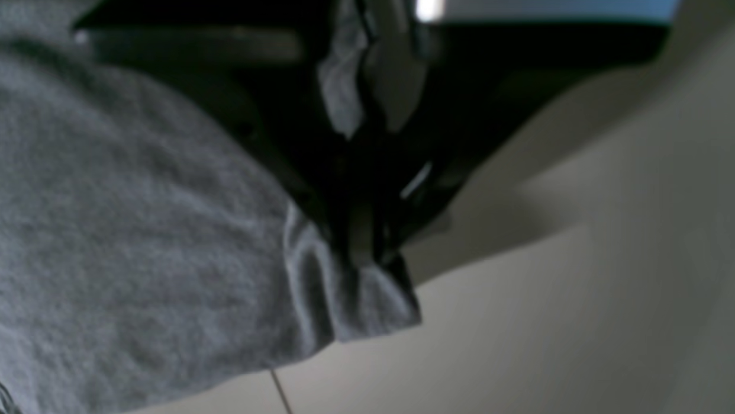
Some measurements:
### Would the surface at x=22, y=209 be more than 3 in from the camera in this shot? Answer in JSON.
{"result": true}

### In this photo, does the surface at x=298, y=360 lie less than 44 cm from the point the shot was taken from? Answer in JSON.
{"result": true}

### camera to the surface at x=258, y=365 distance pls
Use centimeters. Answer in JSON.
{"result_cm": 18}

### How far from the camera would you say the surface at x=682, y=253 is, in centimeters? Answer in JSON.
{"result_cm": 14}

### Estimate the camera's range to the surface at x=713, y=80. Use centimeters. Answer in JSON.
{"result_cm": 12}

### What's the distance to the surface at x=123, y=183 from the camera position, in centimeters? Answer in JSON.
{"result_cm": 17}

